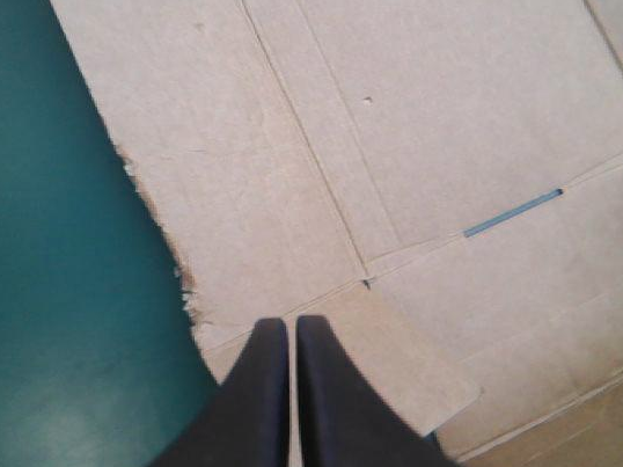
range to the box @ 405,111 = 12.8 in
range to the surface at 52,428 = 11.9 in
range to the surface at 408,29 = 12.9 in
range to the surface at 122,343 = 12.1 in
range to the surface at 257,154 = 12.2 in
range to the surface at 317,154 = 12.5 in
